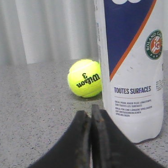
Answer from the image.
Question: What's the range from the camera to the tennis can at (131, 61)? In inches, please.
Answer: roughly 8.7 in

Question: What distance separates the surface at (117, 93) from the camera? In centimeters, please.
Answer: roughly 24.2 cm

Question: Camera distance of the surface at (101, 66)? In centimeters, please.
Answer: roughly 24.8 cm

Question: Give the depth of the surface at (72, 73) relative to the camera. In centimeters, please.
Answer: roughly 37.0 cm

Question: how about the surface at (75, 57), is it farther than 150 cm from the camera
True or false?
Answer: false

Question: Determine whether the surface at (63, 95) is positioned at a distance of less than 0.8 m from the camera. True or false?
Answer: true

